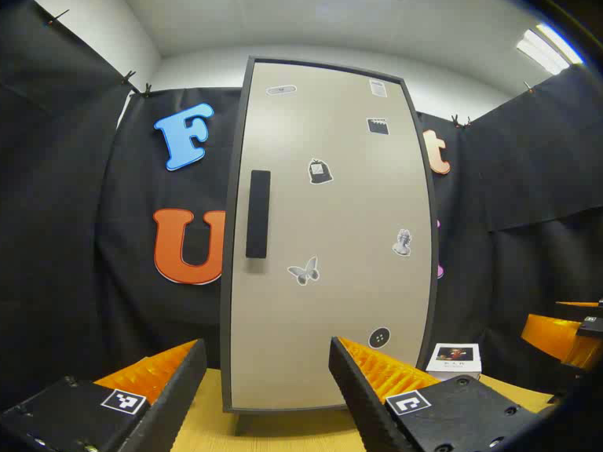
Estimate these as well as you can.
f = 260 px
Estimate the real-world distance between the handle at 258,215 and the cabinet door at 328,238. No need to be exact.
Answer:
Around 117 mm.
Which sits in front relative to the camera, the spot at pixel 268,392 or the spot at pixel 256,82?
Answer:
The spot at pixel 268,392.
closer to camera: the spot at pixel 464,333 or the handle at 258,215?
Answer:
The handle at 258,215.
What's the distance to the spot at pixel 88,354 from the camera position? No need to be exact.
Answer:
Around 545 mm.
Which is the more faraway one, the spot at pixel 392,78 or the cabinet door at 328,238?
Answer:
The spot at pixel 392,78.
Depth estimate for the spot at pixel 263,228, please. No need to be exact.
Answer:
Around 363 mm.
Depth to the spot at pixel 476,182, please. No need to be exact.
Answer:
Around 1039 mm.
